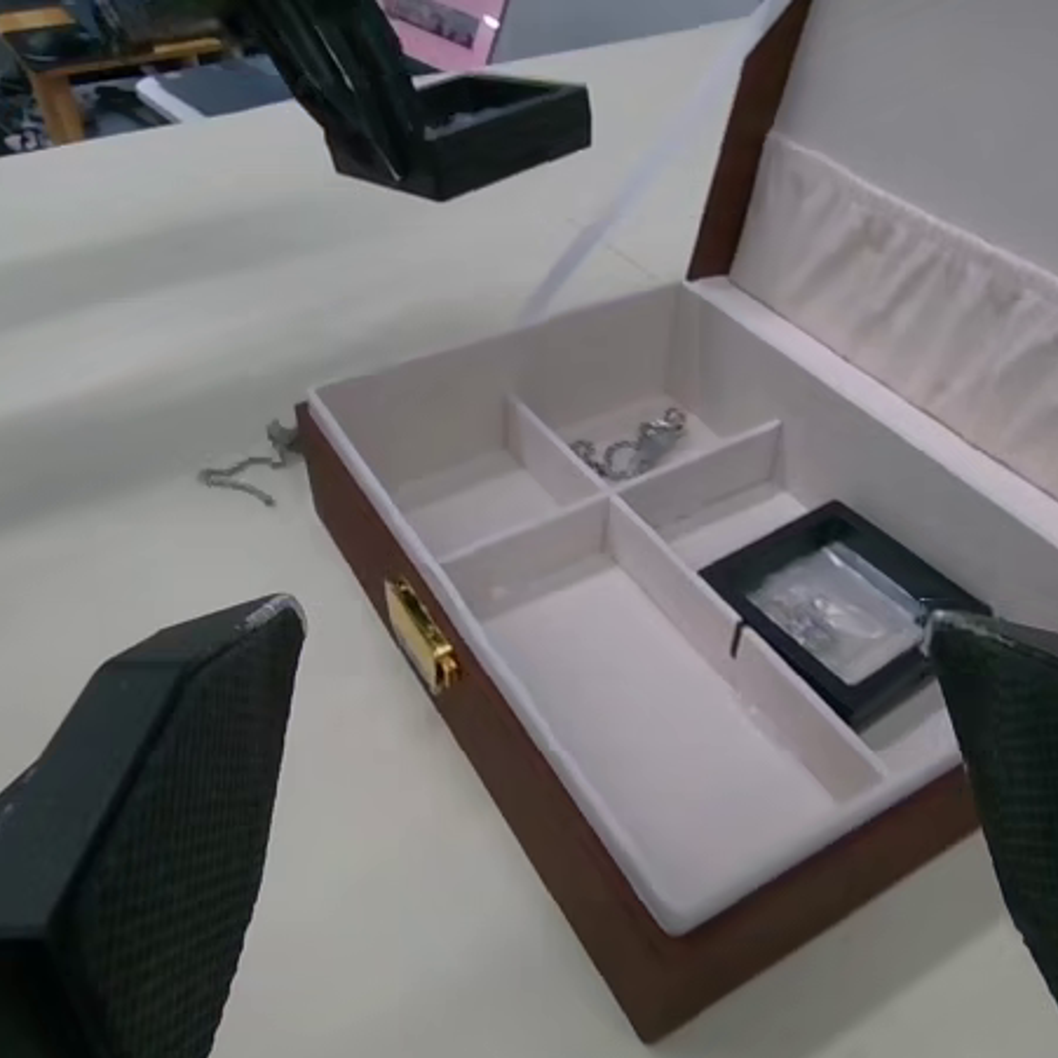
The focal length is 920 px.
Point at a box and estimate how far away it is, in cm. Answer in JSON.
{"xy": [697, 810], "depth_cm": 26.2}
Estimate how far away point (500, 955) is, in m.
0.24
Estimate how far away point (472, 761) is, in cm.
27.4
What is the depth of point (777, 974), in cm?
23.3
